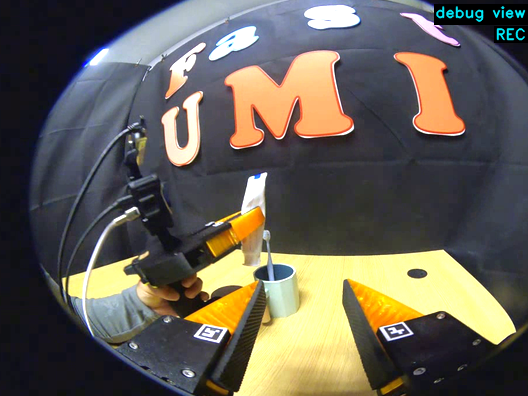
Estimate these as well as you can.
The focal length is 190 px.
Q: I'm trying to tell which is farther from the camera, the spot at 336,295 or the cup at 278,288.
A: spot at 336,295
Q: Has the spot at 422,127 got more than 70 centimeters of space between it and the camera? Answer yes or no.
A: No
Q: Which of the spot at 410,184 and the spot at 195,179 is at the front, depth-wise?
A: spot at 410,184
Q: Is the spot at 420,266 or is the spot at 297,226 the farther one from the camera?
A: spot at 297,226
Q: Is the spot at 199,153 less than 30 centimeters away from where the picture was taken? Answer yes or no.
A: No
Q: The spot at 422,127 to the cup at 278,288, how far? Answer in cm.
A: 51.8
